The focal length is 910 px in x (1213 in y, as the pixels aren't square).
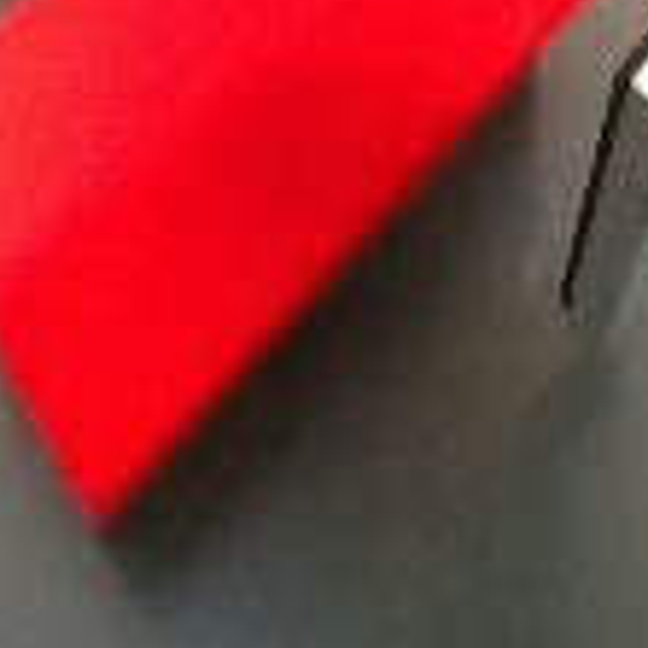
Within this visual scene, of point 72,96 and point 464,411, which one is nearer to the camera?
point 72,96

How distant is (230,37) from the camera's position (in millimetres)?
108

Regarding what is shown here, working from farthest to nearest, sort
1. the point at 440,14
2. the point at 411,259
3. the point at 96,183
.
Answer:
1. the point at 411,259
2. the point at 440,14
3. the point at 96,183

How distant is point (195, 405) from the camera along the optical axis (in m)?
0.114

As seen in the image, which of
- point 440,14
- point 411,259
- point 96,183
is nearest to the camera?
point 96,183

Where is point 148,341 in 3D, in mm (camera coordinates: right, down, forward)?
(-20, 1, 108)

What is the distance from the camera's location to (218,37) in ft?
0.356

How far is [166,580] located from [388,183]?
0.168 ft

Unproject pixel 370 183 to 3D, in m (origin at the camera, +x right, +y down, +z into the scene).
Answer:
(0.006, -0.014, 0.122)

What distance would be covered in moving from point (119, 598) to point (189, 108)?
5.4 centimetres

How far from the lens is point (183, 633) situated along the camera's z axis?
0.125 metres

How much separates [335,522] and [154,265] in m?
0.041

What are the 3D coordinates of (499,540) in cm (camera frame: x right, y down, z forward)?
(2.4, 2.2, 12.7)

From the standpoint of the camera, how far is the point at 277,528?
0.427ft

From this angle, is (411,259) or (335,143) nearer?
(335,143)

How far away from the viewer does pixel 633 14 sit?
16.5 cm

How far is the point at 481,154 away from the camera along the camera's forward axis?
0.154 meters

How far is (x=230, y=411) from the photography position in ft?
0.453

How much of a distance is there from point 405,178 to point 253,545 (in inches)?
1.73

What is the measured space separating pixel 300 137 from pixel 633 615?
0.212 ft

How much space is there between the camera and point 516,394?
0.136 meters

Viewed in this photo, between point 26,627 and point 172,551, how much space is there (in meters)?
0.021
